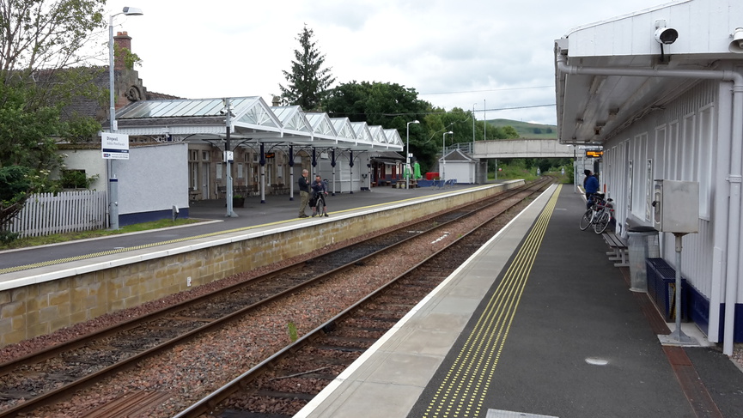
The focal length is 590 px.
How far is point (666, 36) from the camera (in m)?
6.406
